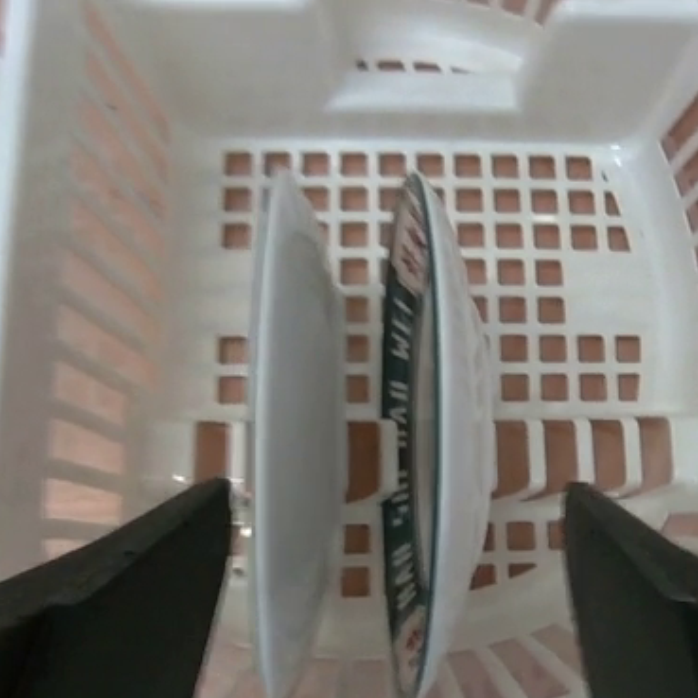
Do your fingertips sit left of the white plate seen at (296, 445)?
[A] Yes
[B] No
B
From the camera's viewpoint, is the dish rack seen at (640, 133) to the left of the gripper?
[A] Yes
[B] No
B
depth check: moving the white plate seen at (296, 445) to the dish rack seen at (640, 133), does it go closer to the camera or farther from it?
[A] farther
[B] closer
A
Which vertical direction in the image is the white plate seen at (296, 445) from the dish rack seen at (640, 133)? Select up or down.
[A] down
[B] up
A
